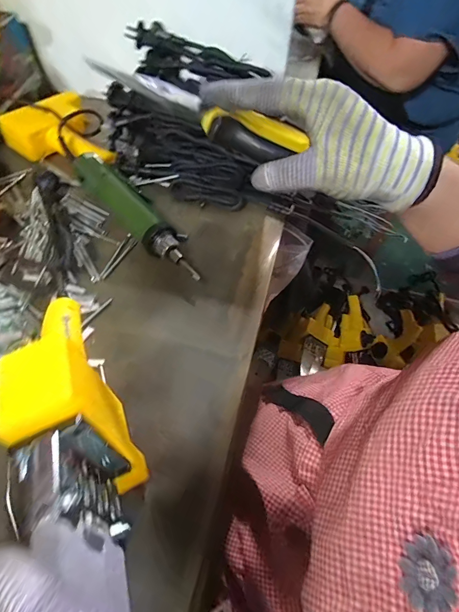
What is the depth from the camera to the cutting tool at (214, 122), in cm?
26.9
